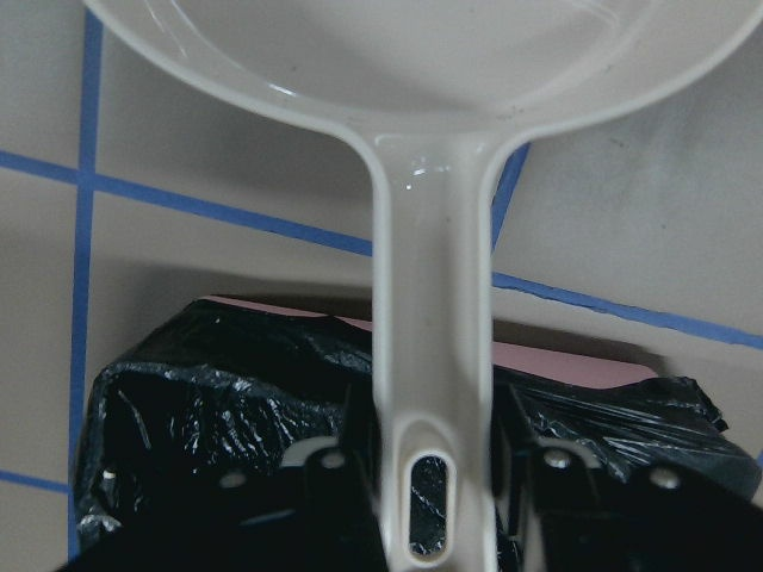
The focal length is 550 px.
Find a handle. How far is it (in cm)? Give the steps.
Position in the image: (433, 184)
Opposite edges: (374, 353), (489, 353)
Apparent span = 489 - 374 = 115 px
Actual span ≈ 2.8 cm
Distance = focal length × actual span / apparent span = 550 × 2.8 / 115 = 13.4 cm
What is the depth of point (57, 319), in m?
0.345
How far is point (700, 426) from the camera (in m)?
0.276
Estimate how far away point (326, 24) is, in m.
0.179
